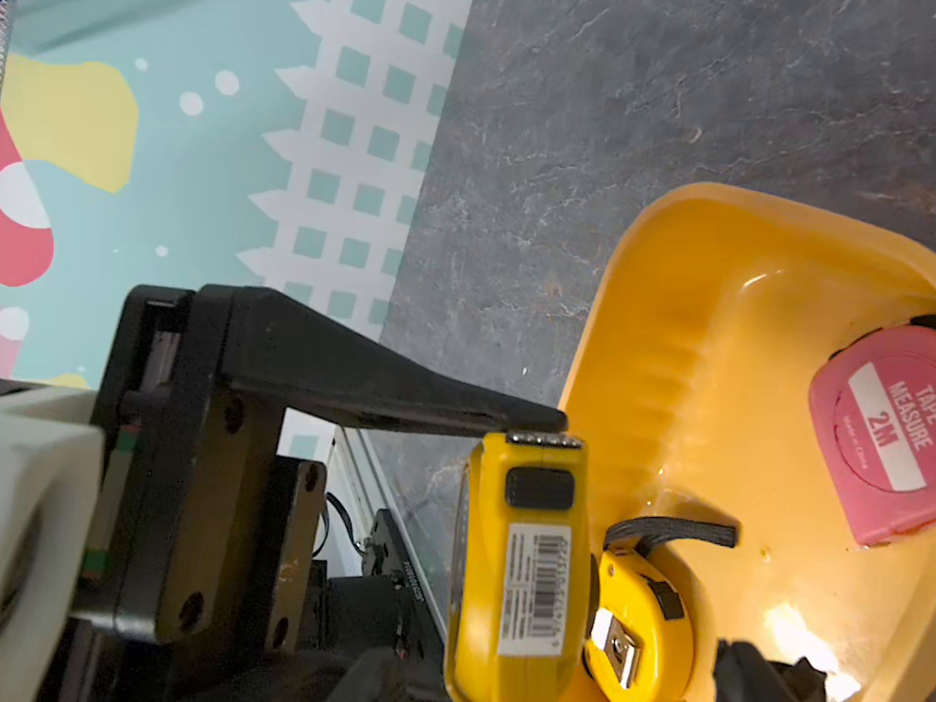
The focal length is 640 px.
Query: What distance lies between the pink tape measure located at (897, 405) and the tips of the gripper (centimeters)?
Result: around 15.8 centimeters
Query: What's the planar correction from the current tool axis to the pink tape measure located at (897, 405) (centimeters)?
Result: 10.9 centimeters to the right, 2.2 centimeters down
